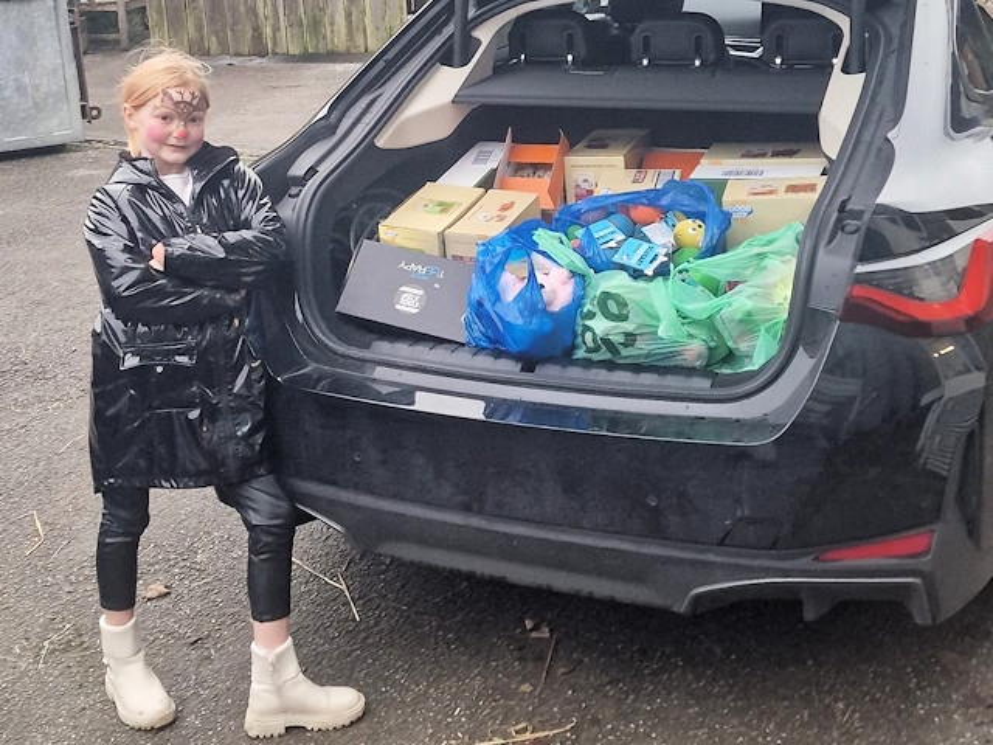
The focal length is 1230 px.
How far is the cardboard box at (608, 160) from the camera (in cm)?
336.9
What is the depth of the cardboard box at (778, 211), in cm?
294.7
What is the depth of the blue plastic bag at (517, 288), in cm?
259.6
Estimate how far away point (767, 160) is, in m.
3.172
